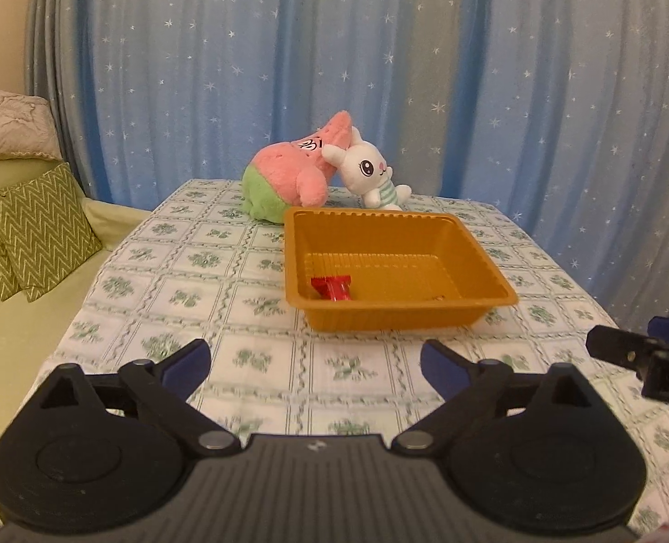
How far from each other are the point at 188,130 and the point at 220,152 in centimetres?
13.6

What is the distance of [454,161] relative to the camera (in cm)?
84.3

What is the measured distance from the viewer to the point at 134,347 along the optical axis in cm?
31.2

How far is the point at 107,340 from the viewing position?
0.310 metres

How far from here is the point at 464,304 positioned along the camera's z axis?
0.346 metres

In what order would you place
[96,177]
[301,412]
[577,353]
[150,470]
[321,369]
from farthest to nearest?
[96,177] → [577,353] → [321,369] → [301,412] → [150,470]

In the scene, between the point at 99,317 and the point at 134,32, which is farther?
the point at 134,32

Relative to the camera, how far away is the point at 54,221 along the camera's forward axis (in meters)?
0.826

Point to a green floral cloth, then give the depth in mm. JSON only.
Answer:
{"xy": [217, 291], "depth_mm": 411}

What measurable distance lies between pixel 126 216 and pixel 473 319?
42.13 inches

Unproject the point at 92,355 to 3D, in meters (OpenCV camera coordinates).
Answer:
(-0.256, 0.093, 0.286)

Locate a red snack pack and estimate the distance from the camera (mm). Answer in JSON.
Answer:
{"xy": [333, 287], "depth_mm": 397}

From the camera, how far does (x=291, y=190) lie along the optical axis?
0.525m

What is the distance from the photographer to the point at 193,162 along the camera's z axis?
37.99 inches

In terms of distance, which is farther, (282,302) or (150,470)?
(282,302)

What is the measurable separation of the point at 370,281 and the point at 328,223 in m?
0.103

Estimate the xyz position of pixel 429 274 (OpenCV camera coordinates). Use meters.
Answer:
(0.141, 0.005, 0.491)

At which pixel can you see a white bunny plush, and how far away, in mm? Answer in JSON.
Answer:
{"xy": [369, 173], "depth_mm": 573}

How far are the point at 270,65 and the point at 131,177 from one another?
681mm

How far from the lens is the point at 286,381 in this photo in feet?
1.030

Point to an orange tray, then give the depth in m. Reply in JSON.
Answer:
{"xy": [485, 264], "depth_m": 0.419}
